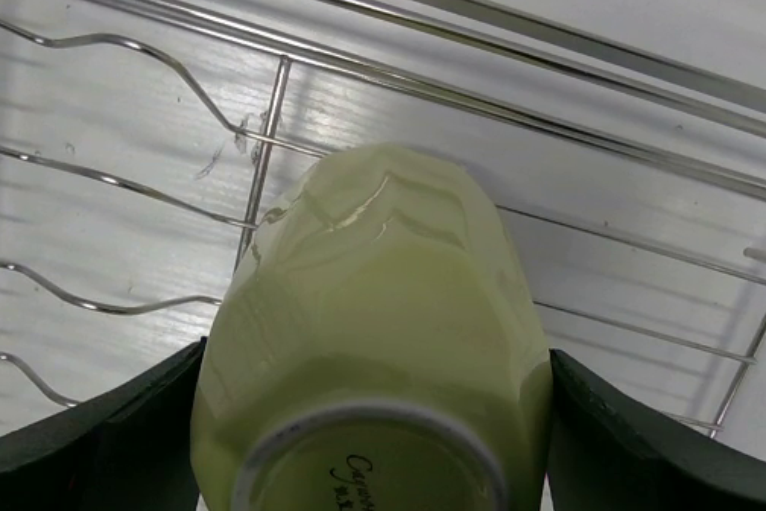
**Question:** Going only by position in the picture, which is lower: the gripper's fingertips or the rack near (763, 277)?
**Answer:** the gripper's fingertips

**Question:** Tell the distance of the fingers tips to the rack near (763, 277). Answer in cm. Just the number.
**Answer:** 17.7

